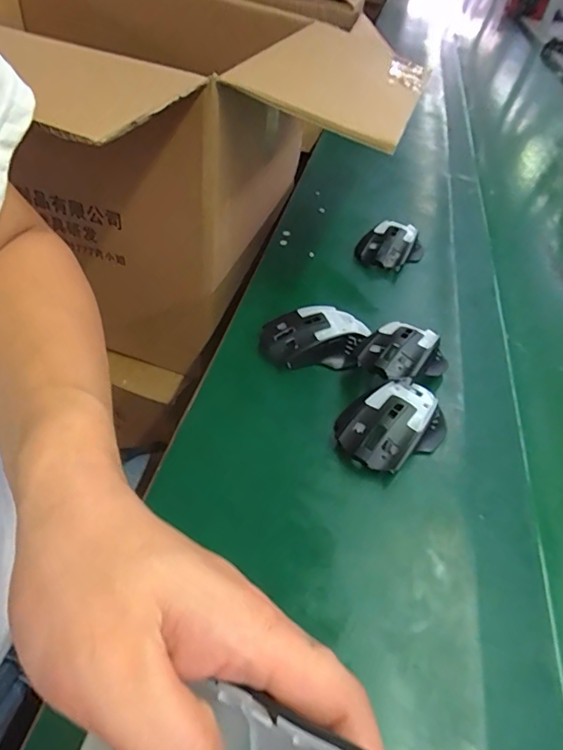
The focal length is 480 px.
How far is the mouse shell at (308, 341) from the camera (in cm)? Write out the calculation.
Edges: (259, 334), (369, 335)
Physical span ~ 11.2 cm
Apparent span = sqrt((369 - 259)**2 + (335 - 334)**2) = 110 px
Depth = focal length * physical span / apparent span = 480 * 11.2 / 110 = 48.9 cm
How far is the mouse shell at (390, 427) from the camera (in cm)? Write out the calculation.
Edges: (342, 452), (437, 400)
Physical span ~ 9.5 cm
Apparent span = sqrt((437 - 342)**2 + (452 - 400)**2) = 108 px
Depth = focal length * physical span / apparent span = 480 * 9.5 / 108 = 42.2 cm
